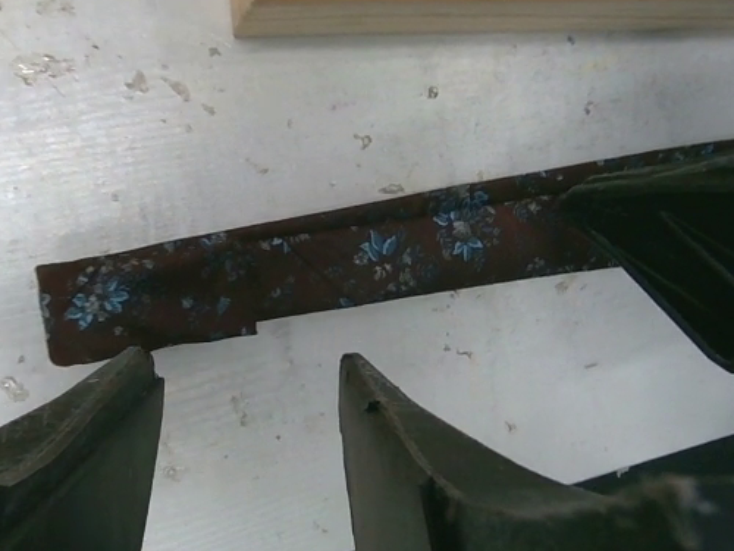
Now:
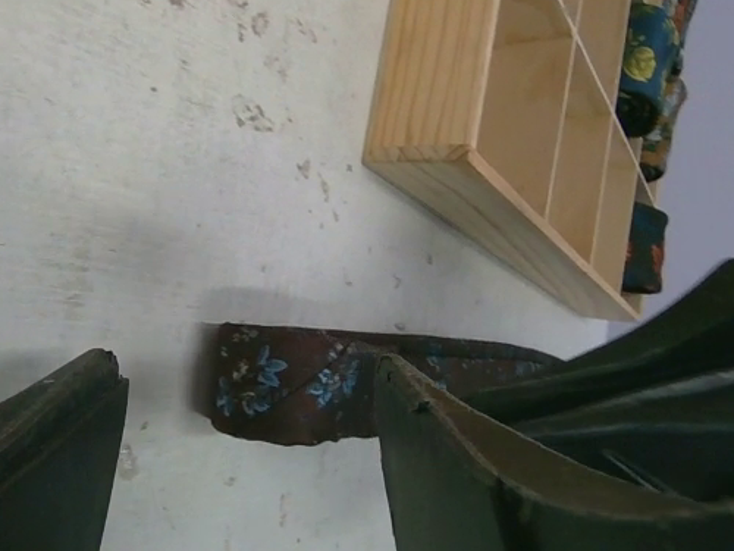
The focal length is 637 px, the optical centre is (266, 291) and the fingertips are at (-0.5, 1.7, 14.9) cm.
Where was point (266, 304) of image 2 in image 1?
[132, 229]
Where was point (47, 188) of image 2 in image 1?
out of view
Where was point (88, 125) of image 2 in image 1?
out of view
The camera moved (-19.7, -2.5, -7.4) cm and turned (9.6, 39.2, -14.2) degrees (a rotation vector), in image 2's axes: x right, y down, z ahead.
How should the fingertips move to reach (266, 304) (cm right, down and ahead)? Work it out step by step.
Same point in image 1: (132, 229)
Lens distortion: small
Without the rotation = (132, 229) rotated by (-9.6, -39.2, 14.2) degrees = (-490, 213)
Shift in x = -490 - 266 = -756 px
Pixels from centre = -490 - 266 = -756 px
Depth = (focal length · move right - pixels from centre · move ahead) / shift = (637 · (-19.7) - (-756) · (-7.4)) / (-756) = (-12548.9 - 5594.4) / (-756) = -18143.3 / (-756) = 24.0 cm
Right of the camera = (x - centre x) · depth / focal length = (266 - 266) · 24.0 / 637 = 0.0 cm
Down from the camera = (y - centre y) · depth / focal length = (304 - 291) · 24.0 / 637 = 0.5 cm
From the fingertips = (right, down, depth) - fingertips = (0.0, 0.5, 24.0) - (-0.5, 1.7, 14.9) = (0.5, -1.2, 9.1) cm
Would the fingertips close on that exact spot? no
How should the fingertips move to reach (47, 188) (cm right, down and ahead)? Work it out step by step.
Same point in image 1: out of view, so can't triangulate
Estimated depth ≈ 16.6 cm
Right of the camera = (x - centre x) · depth / focal length = (47 - 266) · 16.6 / 637 = -5.7 cm
Down from the camera = (y - centre y) · depth / focal length = (188 - 291) · 16.6 / 637 = -2.7 cm
From the fingertips = (right, down, depth) - fingertips = (-5.7, -2.7, 16.6) - (-0.5, 1.7, 14.9) = (-5.2, -4.4, 1.7) cm
Would the fingertips close on that exact spot? no
